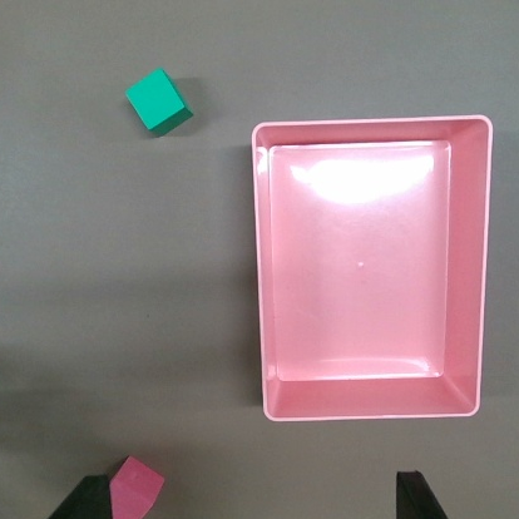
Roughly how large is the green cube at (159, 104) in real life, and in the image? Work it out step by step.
Real size ≈ 6.0 cm
Opposite edges: (143, 79), (174, 127)
Size in the image = √((174 - 143)² + (127 - 79)²) = 57 px
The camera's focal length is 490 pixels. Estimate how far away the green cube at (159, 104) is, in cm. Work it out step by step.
Distance from the camera = focal length · real size / size in the image = 490 · 6.0 / 57 = 51.6 cm
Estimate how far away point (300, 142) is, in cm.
56.7
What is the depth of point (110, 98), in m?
0.57
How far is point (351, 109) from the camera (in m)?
0.57
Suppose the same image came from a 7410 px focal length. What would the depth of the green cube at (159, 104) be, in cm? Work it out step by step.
Distance from the camera = focal length · real size / size in the image = 7410 · 6.0 / 57 = 780.0 cm
